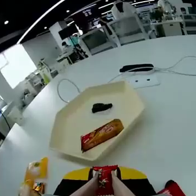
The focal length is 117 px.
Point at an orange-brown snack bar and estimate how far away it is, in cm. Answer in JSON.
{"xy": [102, 133], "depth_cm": 19.6}
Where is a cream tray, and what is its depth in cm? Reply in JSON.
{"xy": [130, 96], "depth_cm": 23.3}
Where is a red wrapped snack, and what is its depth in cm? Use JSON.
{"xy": [105, 174], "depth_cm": 9.9}
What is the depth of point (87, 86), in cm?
41.4
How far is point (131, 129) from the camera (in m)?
0.20
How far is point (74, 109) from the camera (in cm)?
30.3
